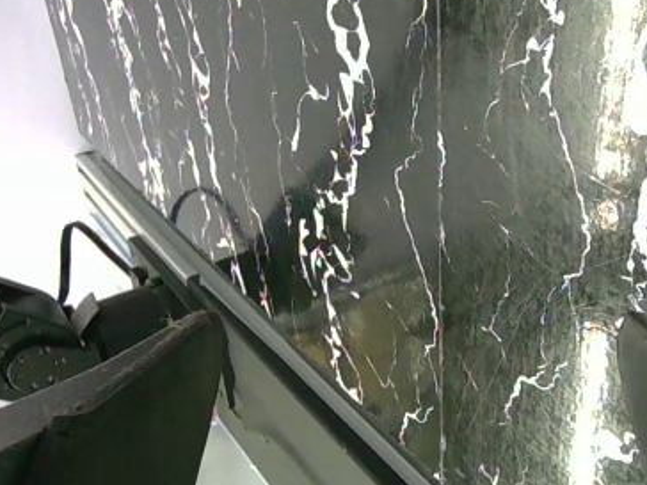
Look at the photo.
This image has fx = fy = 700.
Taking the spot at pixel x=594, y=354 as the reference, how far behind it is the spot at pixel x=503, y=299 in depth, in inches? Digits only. 1
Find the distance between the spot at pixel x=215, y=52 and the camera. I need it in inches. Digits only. 14
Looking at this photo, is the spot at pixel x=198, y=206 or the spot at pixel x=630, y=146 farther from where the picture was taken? spot at pixel x=198, y=206
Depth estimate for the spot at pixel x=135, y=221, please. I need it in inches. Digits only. 25
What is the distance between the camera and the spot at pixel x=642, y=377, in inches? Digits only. 5
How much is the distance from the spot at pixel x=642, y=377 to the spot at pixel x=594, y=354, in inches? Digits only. 2
